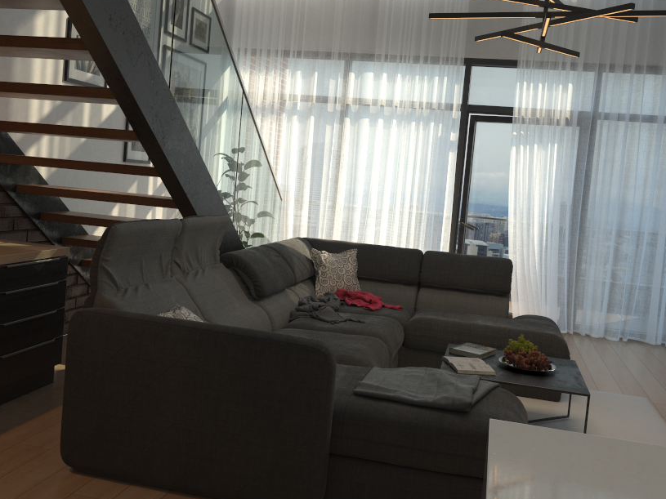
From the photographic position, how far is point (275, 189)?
18.1 ft

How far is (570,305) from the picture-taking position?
21.7ft

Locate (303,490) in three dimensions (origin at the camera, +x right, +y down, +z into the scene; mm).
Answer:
(-106, 862, 2624)

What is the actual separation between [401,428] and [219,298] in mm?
1443

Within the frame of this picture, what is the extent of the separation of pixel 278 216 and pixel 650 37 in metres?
3.74

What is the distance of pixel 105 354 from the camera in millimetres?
2757

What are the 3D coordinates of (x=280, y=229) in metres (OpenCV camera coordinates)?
(-0.52, -0.20, 7.19)

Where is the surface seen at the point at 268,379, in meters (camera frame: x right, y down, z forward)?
(-0.23, 0.47, 2.62)

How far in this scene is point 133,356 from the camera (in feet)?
8.95

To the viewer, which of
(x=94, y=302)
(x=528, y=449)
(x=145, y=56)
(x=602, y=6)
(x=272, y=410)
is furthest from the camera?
(x=602, y=6)

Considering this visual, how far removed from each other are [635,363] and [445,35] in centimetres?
331

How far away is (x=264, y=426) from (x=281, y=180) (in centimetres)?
471

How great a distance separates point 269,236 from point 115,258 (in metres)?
2.55

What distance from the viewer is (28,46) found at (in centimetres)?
308

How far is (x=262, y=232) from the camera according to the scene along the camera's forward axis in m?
5.31

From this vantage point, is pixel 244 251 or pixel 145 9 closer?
pixel 145 9

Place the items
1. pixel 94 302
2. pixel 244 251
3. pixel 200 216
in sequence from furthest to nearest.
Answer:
1. pixel 244 251
2. pixel 200 216
3. pixel 94 302

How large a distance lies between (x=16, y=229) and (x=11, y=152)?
18.9 inches

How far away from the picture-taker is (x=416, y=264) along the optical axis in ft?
17.5

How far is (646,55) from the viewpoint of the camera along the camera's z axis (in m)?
6.35

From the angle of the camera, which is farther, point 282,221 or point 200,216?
point 282,221

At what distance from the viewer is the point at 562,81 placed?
21.4ft

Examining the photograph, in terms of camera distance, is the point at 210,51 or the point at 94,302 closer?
the point at 94,302
